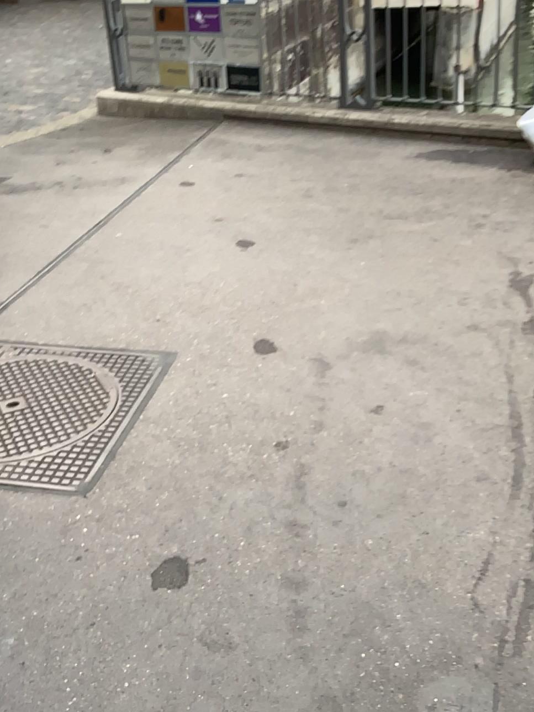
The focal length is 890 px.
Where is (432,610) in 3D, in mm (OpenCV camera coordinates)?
(349, 537, 1911)

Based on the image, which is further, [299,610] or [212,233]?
[212,233]

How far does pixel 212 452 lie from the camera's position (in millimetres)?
2488

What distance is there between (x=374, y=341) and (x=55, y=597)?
4.88ft

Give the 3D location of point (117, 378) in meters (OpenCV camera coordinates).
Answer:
(-0.49, 0.07, 2.91)

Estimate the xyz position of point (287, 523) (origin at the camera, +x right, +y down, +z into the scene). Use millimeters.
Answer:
(50, 410, 2196)

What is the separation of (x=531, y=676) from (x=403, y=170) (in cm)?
355

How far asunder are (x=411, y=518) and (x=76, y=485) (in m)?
0.88

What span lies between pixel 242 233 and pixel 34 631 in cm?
252

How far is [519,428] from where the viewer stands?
2525mm

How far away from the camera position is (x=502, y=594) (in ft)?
6.37

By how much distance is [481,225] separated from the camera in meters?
4.04

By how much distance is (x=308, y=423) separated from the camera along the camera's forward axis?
102 inches

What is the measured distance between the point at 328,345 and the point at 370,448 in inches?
25.6

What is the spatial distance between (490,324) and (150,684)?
6.11 ft

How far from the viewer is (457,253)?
375 cm

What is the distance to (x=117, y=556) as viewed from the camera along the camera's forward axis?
2.11 meters

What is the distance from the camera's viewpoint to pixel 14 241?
4177 millimetres

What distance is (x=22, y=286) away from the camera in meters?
3.66
